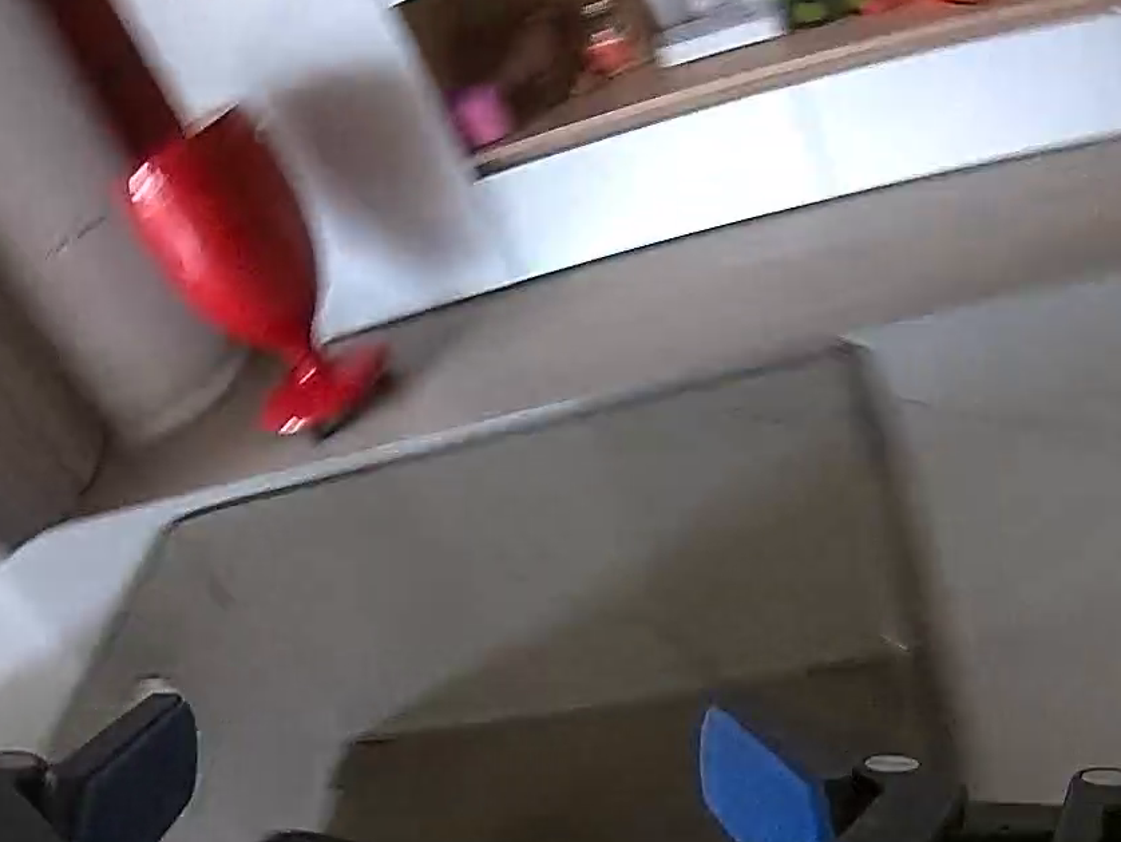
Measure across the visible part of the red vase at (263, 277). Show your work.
Actual size ≈ 23.6 cm
Edges: (201, 313), (313, 250)
Size in the image = √((313 - 201)² + (313 - 250)²) = 129 px
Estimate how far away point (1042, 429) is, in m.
0.406
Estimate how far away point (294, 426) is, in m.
1.921
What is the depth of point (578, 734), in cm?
40.3
